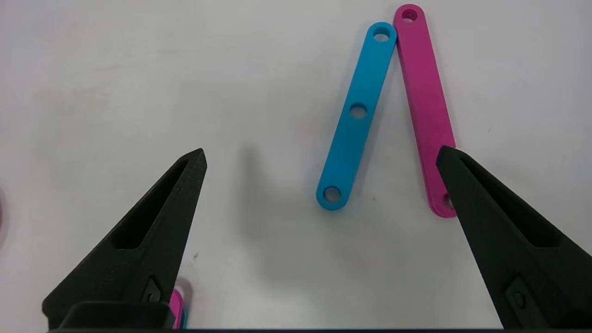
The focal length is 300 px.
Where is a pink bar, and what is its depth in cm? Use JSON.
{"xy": [432, 127], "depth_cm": 16.4}
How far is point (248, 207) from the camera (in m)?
0.173
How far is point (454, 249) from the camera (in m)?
0.157
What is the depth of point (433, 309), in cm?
15.2
